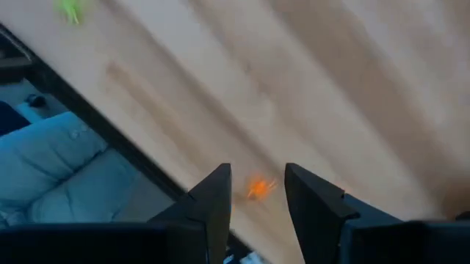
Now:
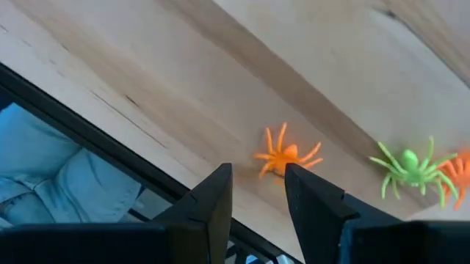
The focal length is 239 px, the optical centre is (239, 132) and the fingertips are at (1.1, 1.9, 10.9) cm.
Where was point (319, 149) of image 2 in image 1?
[274, 182]
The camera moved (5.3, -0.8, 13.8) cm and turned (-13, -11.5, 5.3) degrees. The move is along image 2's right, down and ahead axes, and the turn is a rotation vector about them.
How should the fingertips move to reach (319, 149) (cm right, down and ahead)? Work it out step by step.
In image 1: (274, 182)
Lens distortion: too large to triangulate
Estimated depth ≈ 11.3 cm
Right of the camera = (x - centre x) · depth / focal length = (319 - 239) · 11.3 / 239 = 3.8 cm
Down from the camera = (y - centre y) · depth / focal length = (149 - 132) · 11.3 / 239 = 0.8 cm
Offset = (right, down, depth) - fingertips = (3.8, 0.8, 11.3) - (1.1, 1.9, 10.9) = (2.7, -1.1, 0.4) cm
Between the fingers? maybe
